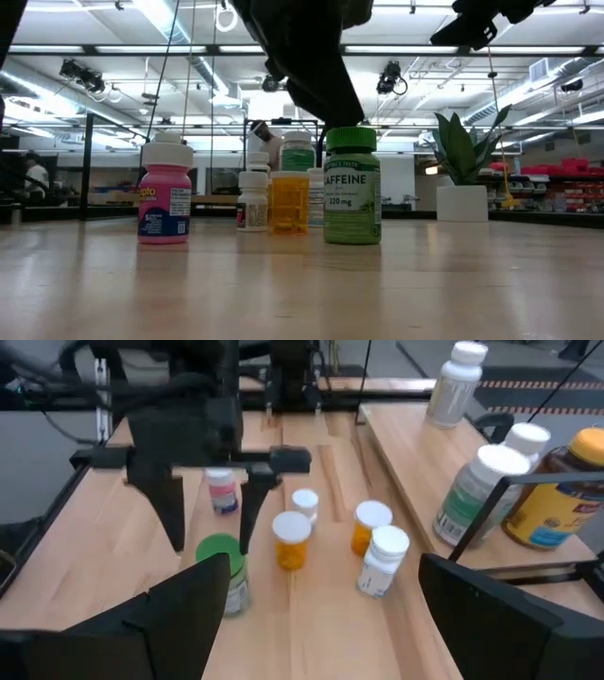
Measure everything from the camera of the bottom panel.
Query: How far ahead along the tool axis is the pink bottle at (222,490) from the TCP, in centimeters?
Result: Close to 30.9 centimeters.
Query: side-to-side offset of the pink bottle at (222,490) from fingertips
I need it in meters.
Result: It comes to 0.117 meters left.
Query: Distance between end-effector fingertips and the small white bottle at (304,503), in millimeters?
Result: Close to 279 millimeters.
